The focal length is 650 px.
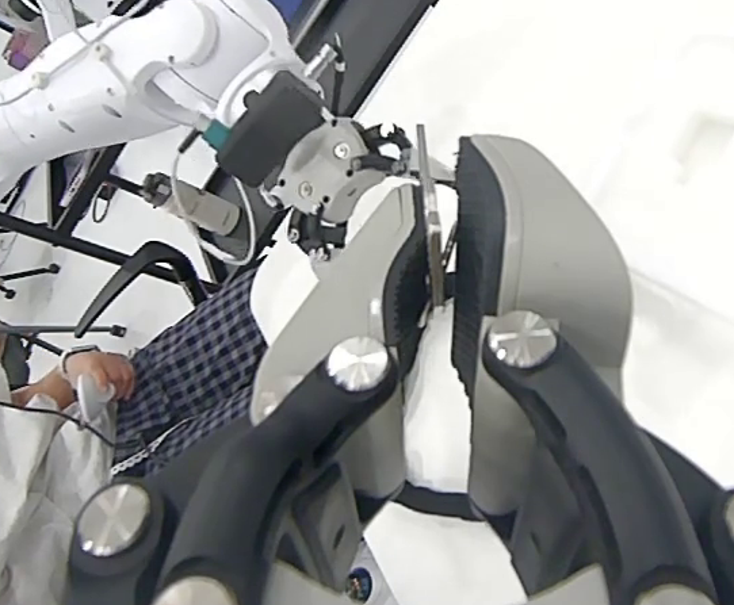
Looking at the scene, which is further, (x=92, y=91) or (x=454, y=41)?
(x=454, y=41)

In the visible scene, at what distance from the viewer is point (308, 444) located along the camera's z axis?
81 mm

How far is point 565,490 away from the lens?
7.7 cm

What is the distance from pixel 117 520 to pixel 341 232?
15.94 inches

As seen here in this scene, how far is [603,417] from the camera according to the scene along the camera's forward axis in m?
0.08

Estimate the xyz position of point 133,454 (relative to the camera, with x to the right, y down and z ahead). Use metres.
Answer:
(-0.329, 0.205, 1.003)

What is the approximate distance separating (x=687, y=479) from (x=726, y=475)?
0.39 meters

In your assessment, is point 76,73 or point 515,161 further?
point 76,73

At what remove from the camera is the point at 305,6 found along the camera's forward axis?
7.366 ft

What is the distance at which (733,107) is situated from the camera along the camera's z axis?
42.5 cm

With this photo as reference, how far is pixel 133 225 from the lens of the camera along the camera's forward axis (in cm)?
300.5

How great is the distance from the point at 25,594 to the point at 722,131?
0.97m

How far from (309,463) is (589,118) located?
0.53 metres

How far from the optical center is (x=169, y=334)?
1.07 m

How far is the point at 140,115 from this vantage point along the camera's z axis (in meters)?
0.51

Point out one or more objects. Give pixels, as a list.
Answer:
- key (428, 221)

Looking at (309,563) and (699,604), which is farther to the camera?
(309,563)

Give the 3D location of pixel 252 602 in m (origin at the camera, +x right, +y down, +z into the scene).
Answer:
(-0.011, 0.028, 0.067)
